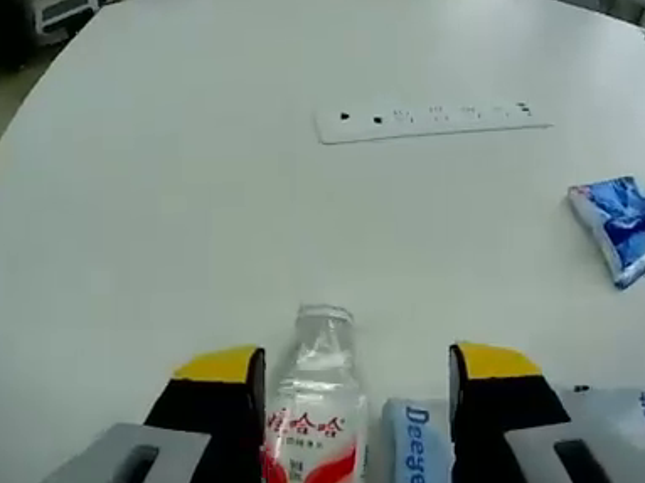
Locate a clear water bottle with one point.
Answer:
(315,440)

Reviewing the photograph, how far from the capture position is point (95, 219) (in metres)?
0.266

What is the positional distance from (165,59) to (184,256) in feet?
1.074

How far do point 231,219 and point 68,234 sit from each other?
0.514 feet

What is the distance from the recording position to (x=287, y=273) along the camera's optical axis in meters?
0.246

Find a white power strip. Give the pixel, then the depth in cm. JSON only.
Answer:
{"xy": [431, 118], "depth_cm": 34.3}

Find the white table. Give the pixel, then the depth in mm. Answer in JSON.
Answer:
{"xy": [213, 143], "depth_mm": 317}

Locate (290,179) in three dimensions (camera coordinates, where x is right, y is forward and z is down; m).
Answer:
(-0.027, 0.294, -0.052)

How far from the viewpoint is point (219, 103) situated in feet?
1.158

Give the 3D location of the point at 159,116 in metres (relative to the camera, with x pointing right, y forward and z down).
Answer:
(-0.181, 0.342, -0.128)

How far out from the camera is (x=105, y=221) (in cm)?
26.6

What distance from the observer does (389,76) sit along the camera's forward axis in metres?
0.387

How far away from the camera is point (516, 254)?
25.2 centimetres

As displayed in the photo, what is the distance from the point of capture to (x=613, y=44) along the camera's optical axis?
22.76 inches

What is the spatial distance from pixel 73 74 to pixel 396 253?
0.539m

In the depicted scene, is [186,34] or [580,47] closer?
[186,34]

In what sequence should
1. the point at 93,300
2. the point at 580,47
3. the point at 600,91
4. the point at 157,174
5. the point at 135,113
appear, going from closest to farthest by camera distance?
the point at 93,300 < the point at 157,174 < the point at 135,113 < the point at 600,91 < the point at 580,47

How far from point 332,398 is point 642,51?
118.5 cm

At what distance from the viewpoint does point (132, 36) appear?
1.547 feet

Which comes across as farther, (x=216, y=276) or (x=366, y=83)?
(x=366, y=83)
